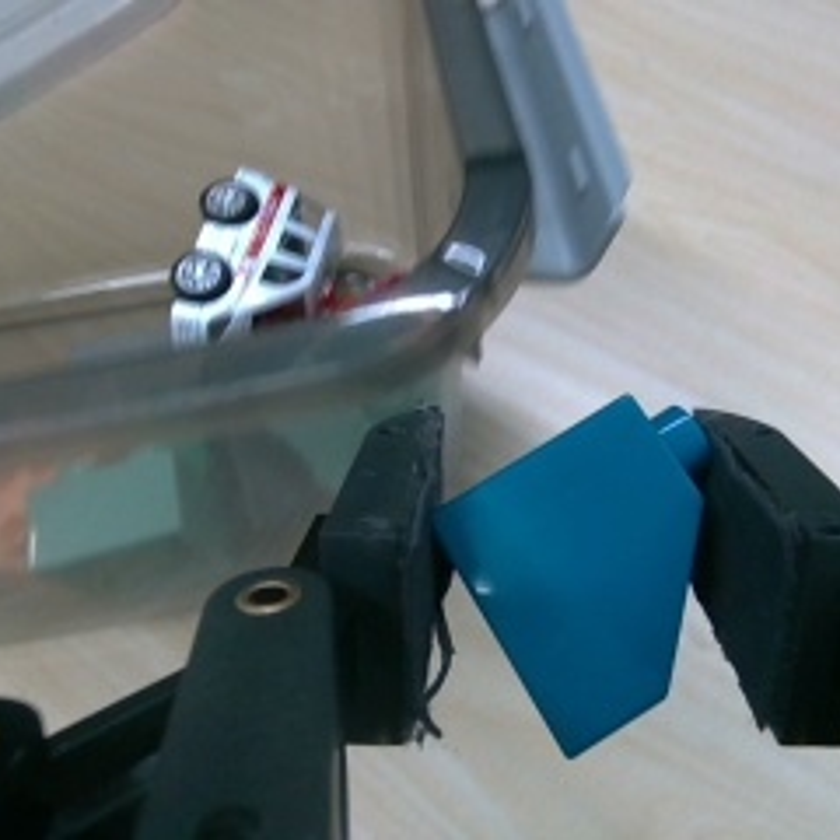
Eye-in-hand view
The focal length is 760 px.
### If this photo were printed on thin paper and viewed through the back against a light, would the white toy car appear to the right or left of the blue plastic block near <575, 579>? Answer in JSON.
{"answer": "right"}

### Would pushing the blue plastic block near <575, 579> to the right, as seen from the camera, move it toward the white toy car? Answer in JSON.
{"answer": "no"}

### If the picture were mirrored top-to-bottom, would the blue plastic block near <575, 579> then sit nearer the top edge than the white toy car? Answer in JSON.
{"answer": "yes"}

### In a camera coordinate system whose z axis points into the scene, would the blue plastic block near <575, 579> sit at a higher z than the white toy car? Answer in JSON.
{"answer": "no"}

